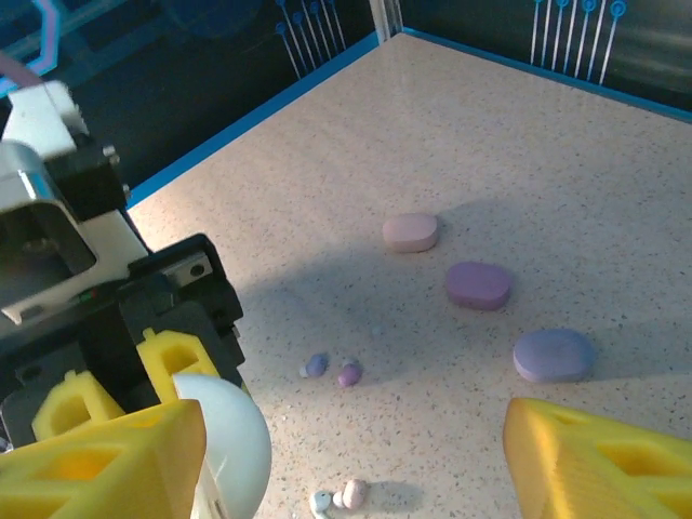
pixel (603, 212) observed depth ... 43 cm.
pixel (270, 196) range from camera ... 59 cm.
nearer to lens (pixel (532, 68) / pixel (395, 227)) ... Pixel (395, 227).
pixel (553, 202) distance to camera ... 46 cm.
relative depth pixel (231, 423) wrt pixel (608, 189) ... -34 cm.
